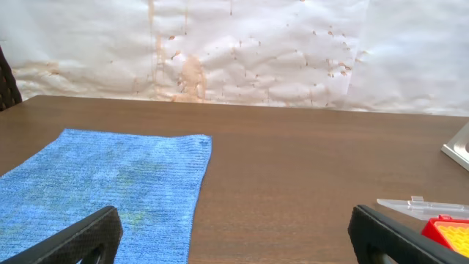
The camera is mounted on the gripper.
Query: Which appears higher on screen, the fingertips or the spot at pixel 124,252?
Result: The fingertips.
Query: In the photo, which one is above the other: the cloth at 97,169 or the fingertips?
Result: The cloth at 97,169.
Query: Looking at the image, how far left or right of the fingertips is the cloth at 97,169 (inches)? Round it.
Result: Left: 9 in.
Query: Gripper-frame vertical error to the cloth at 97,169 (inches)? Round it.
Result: Down: 6 in.
